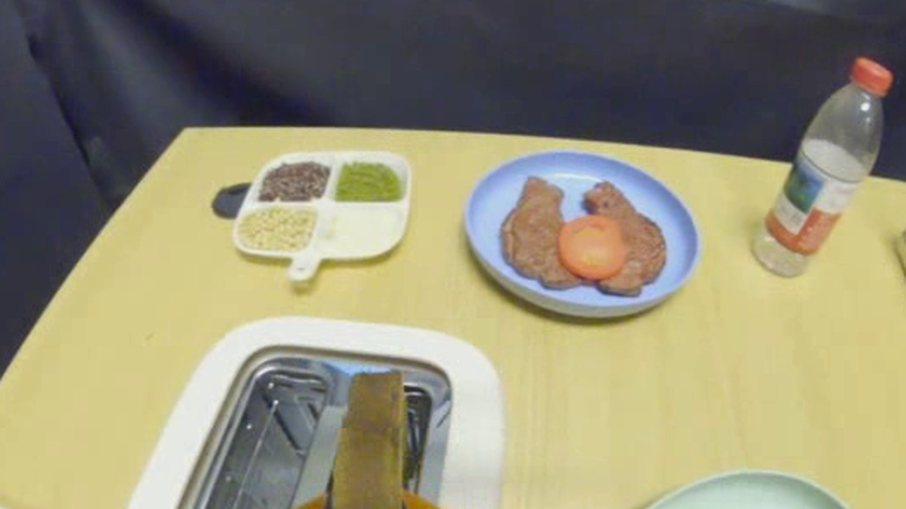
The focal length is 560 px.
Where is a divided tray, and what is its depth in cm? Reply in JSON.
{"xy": [379, 231], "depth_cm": 47.1}
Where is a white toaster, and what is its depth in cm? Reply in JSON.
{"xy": [198, 439], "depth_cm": 18.8}
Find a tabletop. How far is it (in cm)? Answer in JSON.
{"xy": [636, 386], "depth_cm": 35.2}
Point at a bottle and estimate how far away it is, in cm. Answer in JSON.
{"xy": [820, 177], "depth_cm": 33.7}
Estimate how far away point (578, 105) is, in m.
0.66
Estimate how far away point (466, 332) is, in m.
0.40
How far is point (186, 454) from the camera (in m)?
0.18
